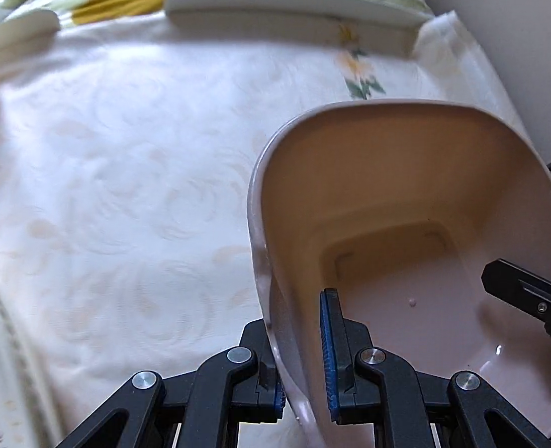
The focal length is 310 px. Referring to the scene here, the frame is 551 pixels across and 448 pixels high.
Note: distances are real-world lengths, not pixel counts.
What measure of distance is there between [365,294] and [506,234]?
81 millimetres

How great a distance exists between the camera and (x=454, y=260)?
145mm

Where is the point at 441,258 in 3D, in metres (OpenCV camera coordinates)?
(0.086, 0.019, 0.145)

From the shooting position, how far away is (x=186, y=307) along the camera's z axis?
0.15m

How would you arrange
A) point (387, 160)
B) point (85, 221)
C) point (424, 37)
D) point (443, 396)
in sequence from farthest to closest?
1. point (424, 37)
2. point (85, 221)
3. point (387, 160)
4. point (443, 396)

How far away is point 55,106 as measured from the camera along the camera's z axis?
0.17 metres

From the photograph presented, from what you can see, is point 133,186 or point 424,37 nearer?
point 133,186

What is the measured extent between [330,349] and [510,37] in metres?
0.93

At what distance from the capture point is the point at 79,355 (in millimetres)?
125

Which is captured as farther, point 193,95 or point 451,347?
point 193,95

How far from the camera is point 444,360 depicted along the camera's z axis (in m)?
0.13

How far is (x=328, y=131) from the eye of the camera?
0.10m

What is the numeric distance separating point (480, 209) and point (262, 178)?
0.402 ft

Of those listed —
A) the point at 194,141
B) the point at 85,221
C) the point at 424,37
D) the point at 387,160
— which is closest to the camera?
the point at 387,160

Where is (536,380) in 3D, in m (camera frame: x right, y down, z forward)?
(0.121, 0.077, 0.093)

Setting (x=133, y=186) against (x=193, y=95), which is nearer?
(x=133, y=186)

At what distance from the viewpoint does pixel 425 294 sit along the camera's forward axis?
138mm

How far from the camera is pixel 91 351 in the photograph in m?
0.13

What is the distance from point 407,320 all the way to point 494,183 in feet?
0.27

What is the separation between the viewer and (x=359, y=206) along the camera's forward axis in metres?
0.14

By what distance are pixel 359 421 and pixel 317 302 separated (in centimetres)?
7.0

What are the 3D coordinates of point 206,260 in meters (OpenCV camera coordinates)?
(-0.036, 0.019, 0.157)
